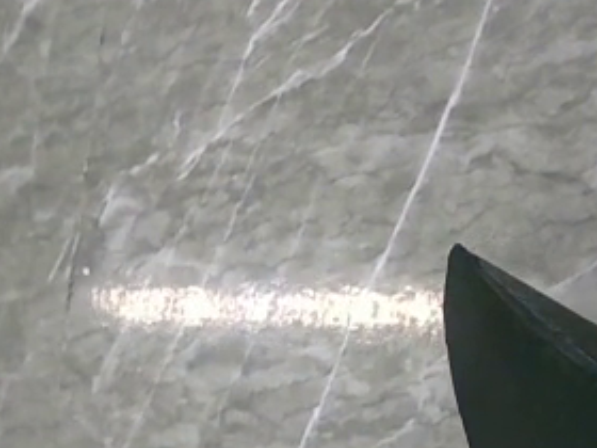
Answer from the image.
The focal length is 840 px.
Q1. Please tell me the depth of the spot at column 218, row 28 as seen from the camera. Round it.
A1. 42 centimeters

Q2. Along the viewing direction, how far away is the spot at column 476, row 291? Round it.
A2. 13 centimeters

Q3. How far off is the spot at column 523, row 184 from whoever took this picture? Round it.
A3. 35 centimeters

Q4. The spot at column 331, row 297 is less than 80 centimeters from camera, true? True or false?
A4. true

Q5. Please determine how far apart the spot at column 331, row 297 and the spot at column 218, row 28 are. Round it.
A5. 15 centimeters

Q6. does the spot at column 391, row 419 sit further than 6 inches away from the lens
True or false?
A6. true

